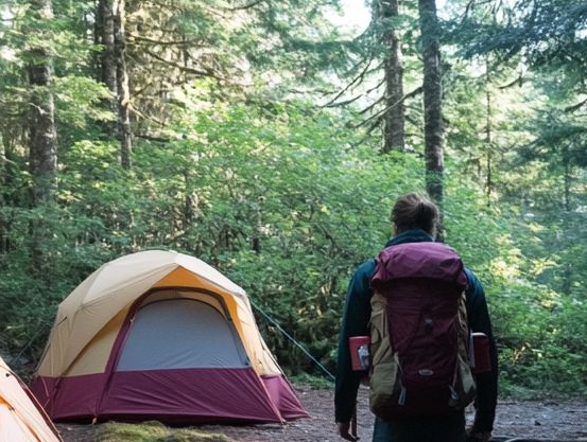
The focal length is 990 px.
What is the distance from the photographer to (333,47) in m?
21.3

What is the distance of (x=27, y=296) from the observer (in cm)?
1742

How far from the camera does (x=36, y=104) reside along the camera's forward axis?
18365mm

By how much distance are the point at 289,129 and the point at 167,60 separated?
4.29 meters

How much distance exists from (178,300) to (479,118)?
16558mm

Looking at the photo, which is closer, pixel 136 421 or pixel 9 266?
pixel 136 421

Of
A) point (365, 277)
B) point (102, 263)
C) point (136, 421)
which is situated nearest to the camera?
point (365, 277)

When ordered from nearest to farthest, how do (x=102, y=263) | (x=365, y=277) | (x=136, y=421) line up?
(x=365, y=277), (x=136, y=421), (x=102, y=263)

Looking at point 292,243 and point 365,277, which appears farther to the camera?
point 292,243

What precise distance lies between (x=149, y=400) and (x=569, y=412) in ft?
19.7

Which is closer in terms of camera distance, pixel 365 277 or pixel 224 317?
pixel 365 277

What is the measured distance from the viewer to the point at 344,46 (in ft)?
70.2

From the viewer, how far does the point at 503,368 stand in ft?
57.5

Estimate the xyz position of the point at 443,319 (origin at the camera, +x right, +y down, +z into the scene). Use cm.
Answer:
(65, 44, 451)

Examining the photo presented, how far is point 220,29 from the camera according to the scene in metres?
20.5

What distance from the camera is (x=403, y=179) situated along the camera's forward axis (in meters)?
18.8

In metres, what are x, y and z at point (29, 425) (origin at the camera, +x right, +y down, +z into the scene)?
(-2.14, 1.67, 7.84)

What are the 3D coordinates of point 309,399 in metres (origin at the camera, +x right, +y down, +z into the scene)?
(0.22, 2.57, 14.38)

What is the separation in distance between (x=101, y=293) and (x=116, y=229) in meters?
7.36

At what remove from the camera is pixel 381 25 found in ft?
62.9

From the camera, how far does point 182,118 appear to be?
1897cm

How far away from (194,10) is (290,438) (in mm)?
11892

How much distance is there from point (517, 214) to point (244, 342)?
1698 cm
